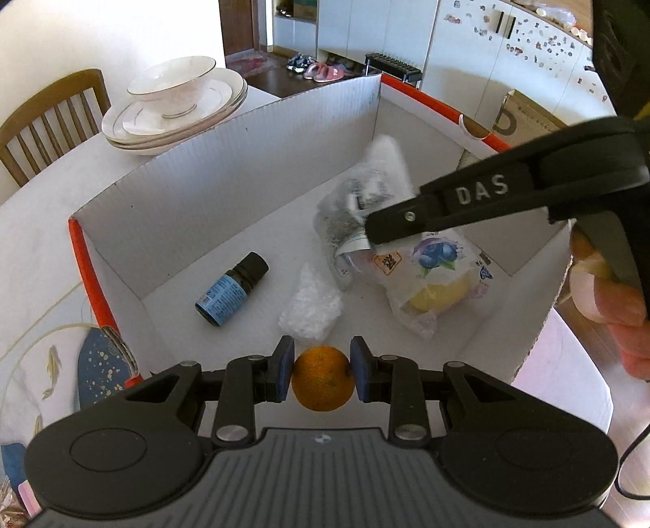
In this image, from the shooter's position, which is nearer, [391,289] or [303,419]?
[303,419]

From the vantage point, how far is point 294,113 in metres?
0.212

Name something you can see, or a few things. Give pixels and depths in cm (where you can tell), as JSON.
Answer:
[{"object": "wooden chair", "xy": [49, 122]}, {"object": "white crumpled wad", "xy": [311, 305], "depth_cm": 20.3}, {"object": "blue label", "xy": [232, 291], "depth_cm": 20.8}]

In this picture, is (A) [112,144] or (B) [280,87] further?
(B) [280,87]

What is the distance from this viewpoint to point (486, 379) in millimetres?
82

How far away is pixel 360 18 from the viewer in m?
1.561

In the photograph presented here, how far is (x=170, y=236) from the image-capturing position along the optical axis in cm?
20.7

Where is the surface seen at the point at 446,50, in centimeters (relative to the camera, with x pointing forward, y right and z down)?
(132.0, 72.1, -128.7)

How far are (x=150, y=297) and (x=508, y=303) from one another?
29.1 cm

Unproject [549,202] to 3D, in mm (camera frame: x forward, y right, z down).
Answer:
(66, 63, -19)

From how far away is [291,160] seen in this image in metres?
0.247

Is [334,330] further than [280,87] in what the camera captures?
No

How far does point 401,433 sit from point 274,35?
3190 mm

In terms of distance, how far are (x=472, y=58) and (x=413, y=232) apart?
182.0 centimetres

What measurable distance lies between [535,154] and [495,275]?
220 millimetres

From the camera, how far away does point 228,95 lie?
0.333 m

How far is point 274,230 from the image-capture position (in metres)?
0.267

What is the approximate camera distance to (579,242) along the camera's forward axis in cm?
8.5
